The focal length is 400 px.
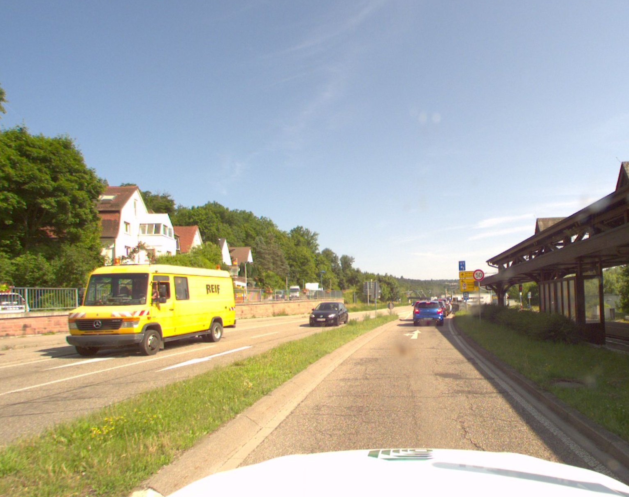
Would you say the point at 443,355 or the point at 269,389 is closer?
the point at 269,389

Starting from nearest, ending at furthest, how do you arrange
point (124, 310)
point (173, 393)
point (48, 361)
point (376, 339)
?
point (173, 393)
point (48, 361)
point (124, 310)
point (376, 339)

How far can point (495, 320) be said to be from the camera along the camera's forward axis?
681 inches

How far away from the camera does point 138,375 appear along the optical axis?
8.51m

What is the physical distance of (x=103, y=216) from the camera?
43564 mm

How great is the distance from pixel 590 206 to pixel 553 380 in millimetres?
9293

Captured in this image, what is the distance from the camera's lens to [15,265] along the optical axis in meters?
32.0

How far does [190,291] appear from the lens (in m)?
14.6

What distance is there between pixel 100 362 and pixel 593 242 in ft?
42.8

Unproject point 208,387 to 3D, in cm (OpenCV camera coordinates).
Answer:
(-149, 203, 609)

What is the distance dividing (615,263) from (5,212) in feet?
121

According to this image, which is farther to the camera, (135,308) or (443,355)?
(135,308)

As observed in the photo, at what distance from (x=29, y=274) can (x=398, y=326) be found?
26133mm

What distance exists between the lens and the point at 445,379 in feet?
21.7

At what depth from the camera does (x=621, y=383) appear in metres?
5.20

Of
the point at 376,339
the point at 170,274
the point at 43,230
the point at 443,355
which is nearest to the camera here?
the point at 443,355

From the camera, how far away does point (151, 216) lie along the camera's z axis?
159ft

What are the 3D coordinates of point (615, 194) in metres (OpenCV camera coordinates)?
(8.88, -1.66, 10.51)

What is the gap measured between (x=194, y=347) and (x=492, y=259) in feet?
71.3

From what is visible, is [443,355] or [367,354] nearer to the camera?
[443,355]

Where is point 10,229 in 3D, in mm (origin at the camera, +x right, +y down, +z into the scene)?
(-20503, -979, 33246)

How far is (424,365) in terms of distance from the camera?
832cm

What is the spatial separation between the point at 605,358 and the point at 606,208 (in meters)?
8.68
